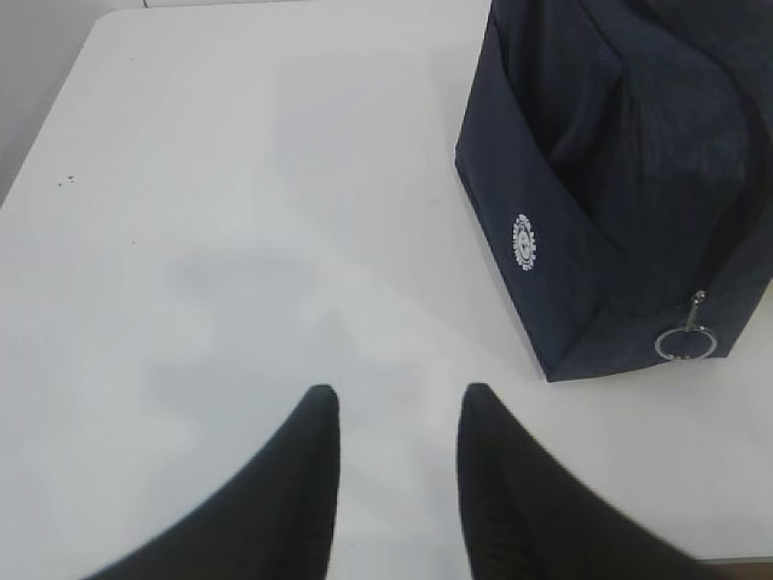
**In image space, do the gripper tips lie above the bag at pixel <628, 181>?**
no

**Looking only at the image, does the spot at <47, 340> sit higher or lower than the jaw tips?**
higher

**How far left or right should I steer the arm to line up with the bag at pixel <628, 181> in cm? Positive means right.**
9.5

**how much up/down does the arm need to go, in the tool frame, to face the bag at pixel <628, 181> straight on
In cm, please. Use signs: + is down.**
-2.1

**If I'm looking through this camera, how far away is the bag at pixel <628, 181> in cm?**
24.6

